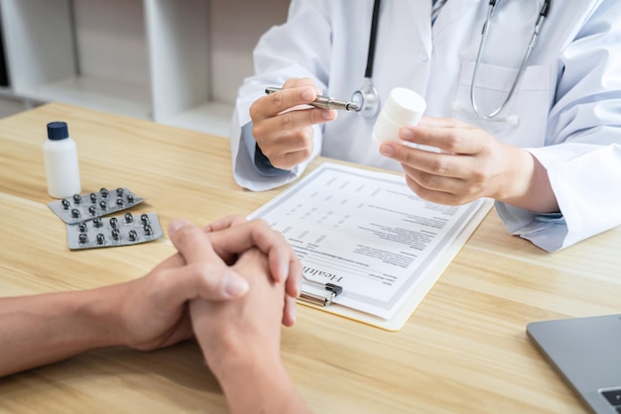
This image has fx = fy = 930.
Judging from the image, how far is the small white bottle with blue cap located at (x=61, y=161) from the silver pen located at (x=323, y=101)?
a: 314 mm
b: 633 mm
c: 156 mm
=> a
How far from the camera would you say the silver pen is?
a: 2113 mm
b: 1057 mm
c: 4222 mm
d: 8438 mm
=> b
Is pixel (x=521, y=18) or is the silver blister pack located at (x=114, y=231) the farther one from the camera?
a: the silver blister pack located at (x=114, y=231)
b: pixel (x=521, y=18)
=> b
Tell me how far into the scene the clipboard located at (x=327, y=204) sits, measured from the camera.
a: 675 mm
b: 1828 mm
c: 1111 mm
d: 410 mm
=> c
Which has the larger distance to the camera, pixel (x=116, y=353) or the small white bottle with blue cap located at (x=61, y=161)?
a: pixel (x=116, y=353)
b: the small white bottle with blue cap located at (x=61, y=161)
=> b
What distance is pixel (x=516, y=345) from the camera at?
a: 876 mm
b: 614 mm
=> a
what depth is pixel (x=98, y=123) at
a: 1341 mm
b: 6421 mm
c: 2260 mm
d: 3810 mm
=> a
